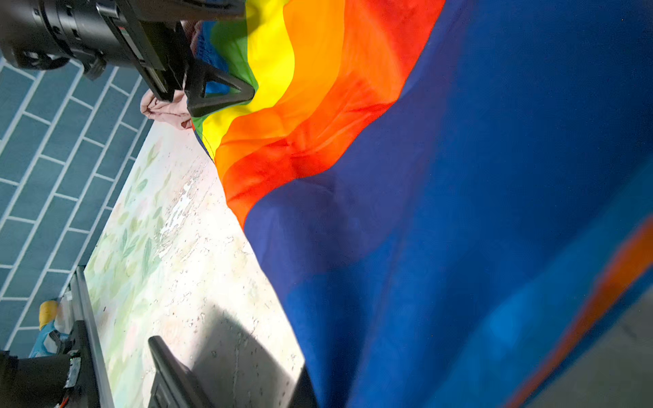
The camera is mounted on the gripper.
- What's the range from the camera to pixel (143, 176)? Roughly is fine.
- 48 cm
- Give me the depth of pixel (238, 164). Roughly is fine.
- 20 cm
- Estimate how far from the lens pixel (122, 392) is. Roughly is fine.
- 27 cm
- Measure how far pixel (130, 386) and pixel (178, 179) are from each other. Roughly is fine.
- 25 cm
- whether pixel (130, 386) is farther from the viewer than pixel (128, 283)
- no
